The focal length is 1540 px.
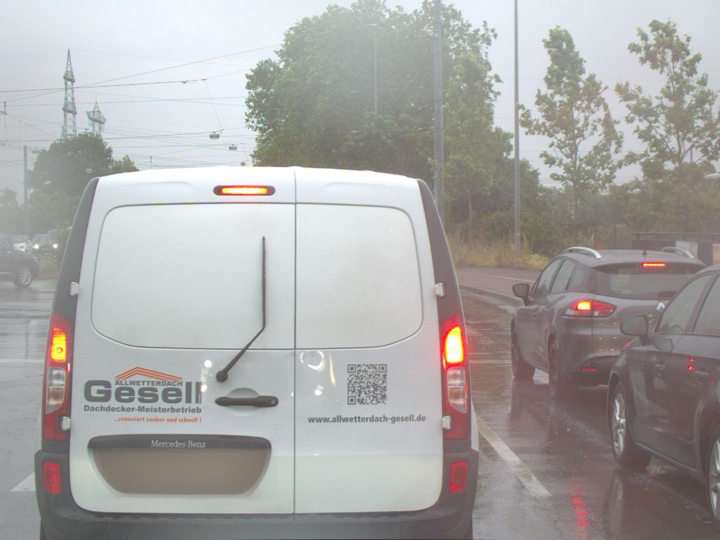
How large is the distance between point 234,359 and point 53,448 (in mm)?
747

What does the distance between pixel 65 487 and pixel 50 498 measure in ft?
0.32

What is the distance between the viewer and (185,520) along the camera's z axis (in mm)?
5722

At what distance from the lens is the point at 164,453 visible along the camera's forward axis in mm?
5771

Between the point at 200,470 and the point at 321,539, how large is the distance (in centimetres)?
52

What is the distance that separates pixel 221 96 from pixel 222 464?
1.37 meters

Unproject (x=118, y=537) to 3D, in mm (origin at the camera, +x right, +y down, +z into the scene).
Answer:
(-887, 977, 5665)

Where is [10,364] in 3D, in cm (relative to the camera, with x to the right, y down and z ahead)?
(-133, 35, 585)

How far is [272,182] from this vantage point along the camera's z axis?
5.88 metres

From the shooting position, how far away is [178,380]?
5.76 metres

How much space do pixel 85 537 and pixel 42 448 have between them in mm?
368

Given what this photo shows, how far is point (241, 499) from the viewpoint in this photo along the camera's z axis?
18.8ft

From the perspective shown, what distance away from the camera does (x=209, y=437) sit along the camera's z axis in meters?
5.73

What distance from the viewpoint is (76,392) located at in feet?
19.0

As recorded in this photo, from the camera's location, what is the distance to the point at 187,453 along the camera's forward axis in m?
5.77

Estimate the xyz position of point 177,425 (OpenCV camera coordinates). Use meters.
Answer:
(-0.68, 0.58, 5.74)

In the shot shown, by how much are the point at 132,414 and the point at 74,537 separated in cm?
50

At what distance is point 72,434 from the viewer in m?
5.75
